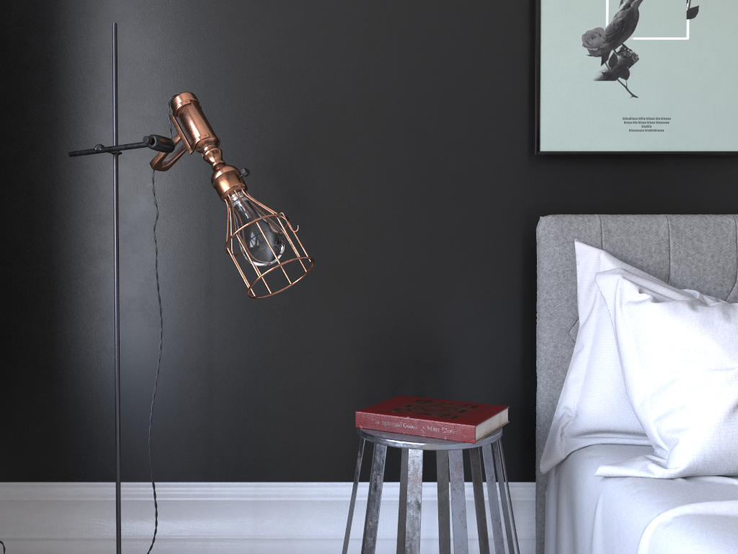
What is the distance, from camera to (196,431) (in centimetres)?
235

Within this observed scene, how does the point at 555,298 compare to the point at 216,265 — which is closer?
the point at 555,298

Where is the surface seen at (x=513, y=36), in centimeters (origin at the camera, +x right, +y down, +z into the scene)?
(53, -92, 233)

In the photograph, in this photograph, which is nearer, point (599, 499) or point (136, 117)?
point (599, 499)

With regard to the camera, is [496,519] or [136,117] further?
[136,117]

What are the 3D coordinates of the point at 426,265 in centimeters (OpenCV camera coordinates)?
(21, -9, 234)

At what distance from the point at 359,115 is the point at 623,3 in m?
1.02

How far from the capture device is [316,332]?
7.70ft

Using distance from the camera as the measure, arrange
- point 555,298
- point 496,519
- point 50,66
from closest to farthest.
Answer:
1. point 496,519
2. point 555,298
3. point 50,66

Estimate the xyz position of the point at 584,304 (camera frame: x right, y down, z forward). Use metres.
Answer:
(0.71, 0.05, 2.12)

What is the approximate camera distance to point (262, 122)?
7.65 ft

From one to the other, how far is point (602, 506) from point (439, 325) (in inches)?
35.1

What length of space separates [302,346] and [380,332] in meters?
0.29

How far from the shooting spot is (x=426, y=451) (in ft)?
7.73

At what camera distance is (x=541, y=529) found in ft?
7.28

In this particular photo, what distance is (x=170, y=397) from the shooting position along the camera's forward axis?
2.35 meters

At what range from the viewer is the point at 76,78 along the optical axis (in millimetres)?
2329

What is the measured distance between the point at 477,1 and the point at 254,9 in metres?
0.81

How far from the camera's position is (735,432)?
1547 millimetres

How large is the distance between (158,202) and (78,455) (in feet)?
3.21

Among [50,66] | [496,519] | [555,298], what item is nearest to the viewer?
[496,519]

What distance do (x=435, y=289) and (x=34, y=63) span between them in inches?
66.1

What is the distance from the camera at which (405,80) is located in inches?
91.6
